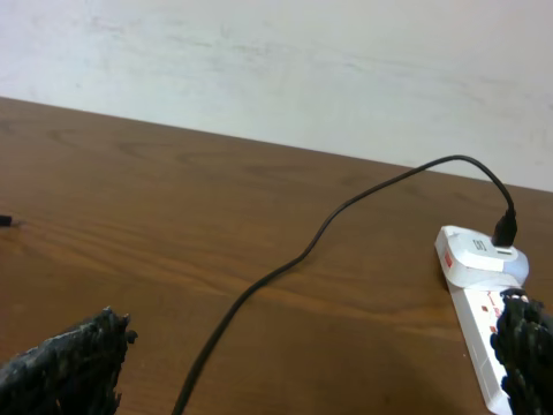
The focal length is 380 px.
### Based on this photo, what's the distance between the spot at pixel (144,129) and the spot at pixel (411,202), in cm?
44.1 centimetres

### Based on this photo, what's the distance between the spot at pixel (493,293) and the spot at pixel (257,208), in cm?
26.6 centimetres

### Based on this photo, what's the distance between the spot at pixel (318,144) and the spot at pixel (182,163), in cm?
22.0 centimetres

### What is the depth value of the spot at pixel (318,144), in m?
0.615 metres

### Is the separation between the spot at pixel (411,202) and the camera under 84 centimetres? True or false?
true

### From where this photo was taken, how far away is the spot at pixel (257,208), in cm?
45.6 centimetres

